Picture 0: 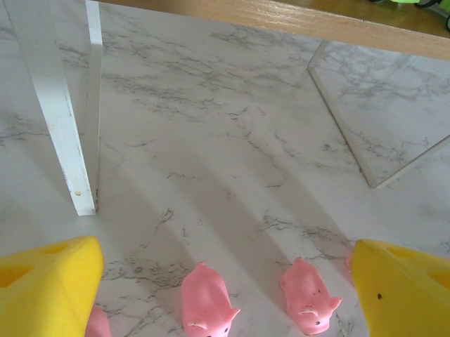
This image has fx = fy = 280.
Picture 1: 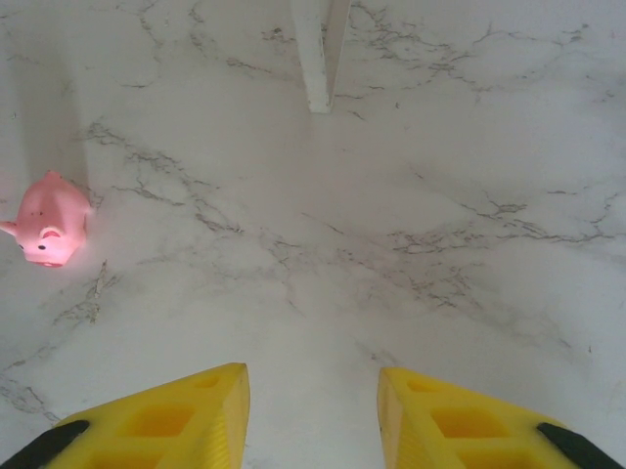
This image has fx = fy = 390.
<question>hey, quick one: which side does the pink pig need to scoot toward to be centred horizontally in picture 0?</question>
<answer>Left.</answer>
